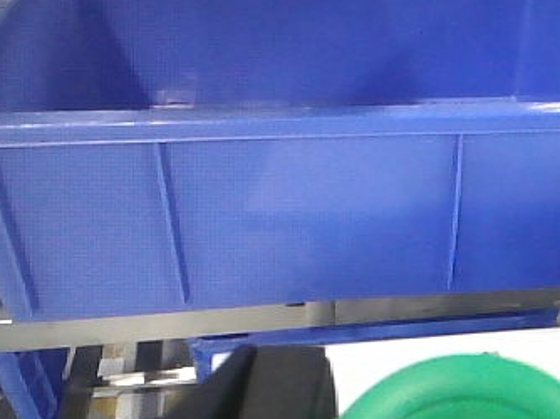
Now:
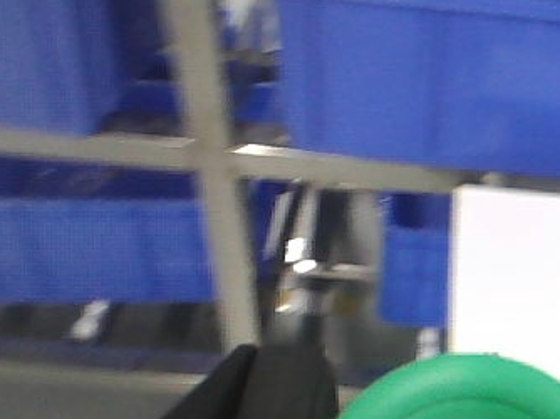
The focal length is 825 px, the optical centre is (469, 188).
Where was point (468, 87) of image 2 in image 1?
[221, 221]
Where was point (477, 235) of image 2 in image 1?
hidden
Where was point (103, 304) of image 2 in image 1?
out of view
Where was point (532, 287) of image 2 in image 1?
out of view
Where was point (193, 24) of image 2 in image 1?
out of view
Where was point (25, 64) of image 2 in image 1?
out of view
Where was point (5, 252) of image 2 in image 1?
out of view
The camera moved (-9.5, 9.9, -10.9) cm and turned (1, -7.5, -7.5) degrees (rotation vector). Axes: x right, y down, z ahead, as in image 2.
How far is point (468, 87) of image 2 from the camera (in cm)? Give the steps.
Match in image 1: (221, 221)
Lens distortion: small
Corrected for the turn = (221, 221) rotated by (-1, 7.5, 7.5) degrees = (332, 209)
Parallax in x = 332 - 468 = -136 px
Pixels from centre = 332 - 469 = -137 px
Depth = (focal length × move right - pixels from centre × move ahead) / parallax = (825 × (-9.5) - (-137) × (-10.9)) / (-136) = (-7837.5 - 1493.3) / (-136) = -9330.8 / (-136) = 68.6 cm
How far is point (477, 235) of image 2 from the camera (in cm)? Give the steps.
Match in image 1: hidden, so can't triangulate
Estimated depth ≈ 62.7 cm
